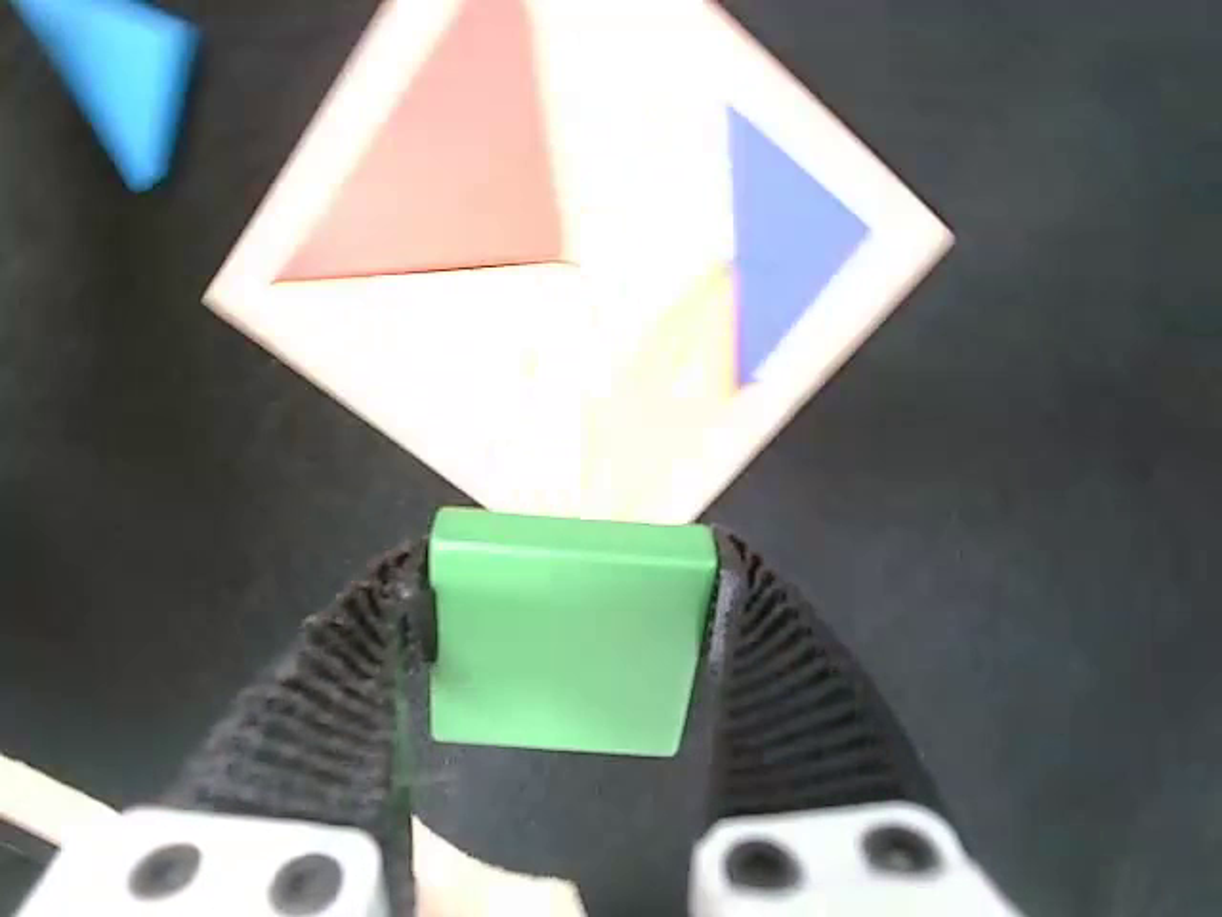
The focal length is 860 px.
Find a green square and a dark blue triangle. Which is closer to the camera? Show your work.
Green square: at (564, 633), depth ~ 12.6 cm
Dark blue triangle: at (783, 230), depth ~ 20.3 cm
Comparison: 12.6 < 20.3
Closer: green square
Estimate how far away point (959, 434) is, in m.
0.220
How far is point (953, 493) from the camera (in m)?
0.225
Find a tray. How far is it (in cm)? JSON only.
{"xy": [239, 295], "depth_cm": 20.7}
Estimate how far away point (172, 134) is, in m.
0.198
